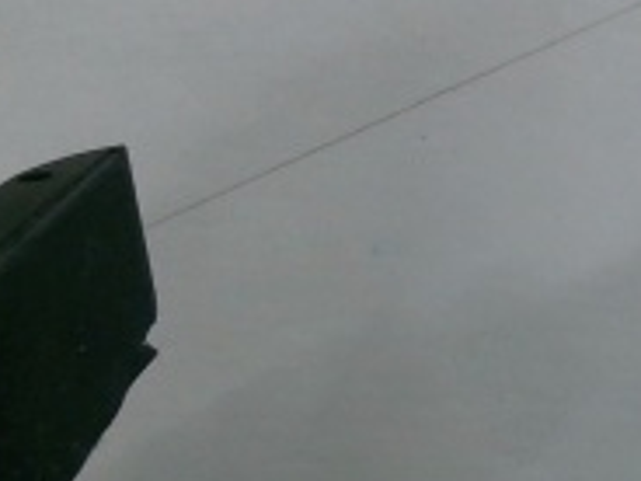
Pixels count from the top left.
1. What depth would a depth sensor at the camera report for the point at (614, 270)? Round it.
It's 13 cm away.
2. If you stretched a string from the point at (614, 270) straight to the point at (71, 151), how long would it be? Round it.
Around 10 cm, point to point.
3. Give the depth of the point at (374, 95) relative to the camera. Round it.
Maybe 15 cm.
